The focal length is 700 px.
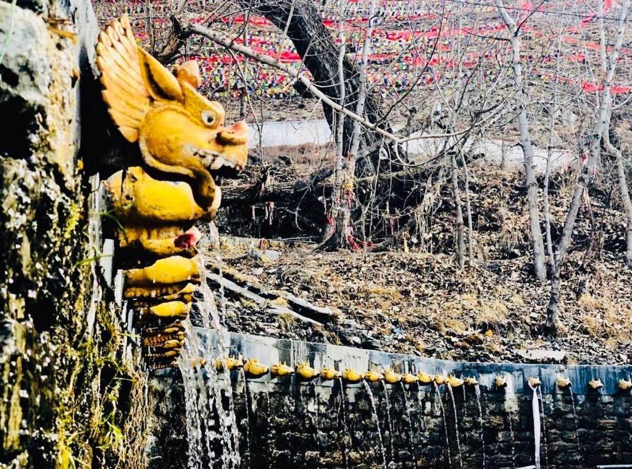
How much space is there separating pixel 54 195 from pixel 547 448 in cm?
717

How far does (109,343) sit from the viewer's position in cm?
216

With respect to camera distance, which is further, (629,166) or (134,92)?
(629,166)

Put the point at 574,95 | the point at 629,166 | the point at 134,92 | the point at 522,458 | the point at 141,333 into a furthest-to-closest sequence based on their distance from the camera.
the point at 629,166 > the point at 574,95 > the point at 522,458 > the point at 141,333 > the point at 134,92

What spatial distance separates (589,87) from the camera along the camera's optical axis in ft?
62.2

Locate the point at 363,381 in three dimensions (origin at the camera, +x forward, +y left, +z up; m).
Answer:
(6.40, -0.44, -1.34)

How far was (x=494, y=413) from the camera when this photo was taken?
726 centimetres

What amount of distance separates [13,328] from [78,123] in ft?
1.82

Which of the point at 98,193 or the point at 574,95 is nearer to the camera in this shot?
the point at 98,193

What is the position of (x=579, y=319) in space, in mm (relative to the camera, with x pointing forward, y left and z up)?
(10844, -4074, -1310)

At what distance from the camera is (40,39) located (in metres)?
1.20

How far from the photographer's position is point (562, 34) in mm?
15258

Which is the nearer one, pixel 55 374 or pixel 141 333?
pixel 55 374

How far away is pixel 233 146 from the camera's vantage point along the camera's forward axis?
1.70 m

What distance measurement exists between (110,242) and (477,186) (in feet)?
48.4

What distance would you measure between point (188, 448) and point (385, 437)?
2107 mm

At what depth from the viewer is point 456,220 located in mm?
13531

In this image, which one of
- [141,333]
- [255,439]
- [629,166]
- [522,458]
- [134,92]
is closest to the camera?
[134,92]

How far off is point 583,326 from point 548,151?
368 centimetres

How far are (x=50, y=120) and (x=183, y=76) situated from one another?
1.72 ft

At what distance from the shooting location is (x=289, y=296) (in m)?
9.28

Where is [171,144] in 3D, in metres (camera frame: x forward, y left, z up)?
(1.59, 0.33, 0.21)

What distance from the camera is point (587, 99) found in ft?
49.6
